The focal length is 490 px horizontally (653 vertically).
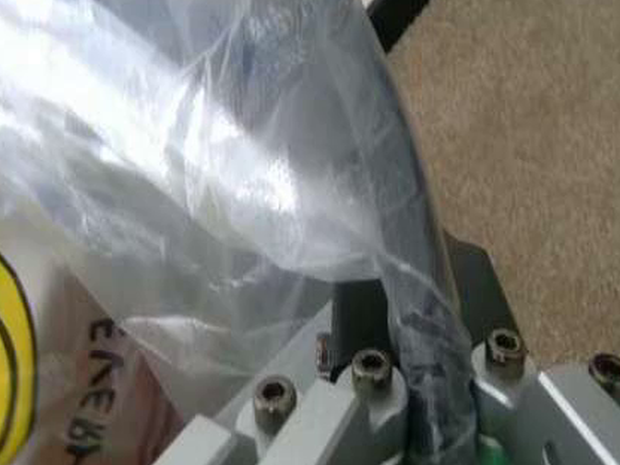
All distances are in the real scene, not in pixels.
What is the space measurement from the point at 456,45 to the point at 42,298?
0.416 meters

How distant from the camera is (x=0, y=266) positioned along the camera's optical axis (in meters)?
0.165

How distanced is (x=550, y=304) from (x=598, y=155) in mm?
95

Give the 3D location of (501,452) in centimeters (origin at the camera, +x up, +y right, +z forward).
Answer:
(-3.1, 3.6, 8.7)

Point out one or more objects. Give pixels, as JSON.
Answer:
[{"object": "film", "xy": [97, 170]}]

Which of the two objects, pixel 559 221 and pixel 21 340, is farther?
pixel 559 221

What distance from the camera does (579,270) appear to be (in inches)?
13.59

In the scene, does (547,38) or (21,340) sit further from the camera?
(547,38)

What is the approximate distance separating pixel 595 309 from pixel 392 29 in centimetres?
30.0

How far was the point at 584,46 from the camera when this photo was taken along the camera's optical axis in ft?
1.267

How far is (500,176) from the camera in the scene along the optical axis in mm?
408

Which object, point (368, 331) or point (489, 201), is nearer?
point (368, 331)

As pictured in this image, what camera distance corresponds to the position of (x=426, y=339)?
3.56 inches

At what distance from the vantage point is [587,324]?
33.2cm

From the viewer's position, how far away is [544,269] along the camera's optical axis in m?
0.362

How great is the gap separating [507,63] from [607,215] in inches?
5.68

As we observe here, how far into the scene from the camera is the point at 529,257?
373mm

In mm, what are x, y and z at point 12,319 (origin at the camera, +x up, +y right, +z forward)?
(-22, -98, 167)
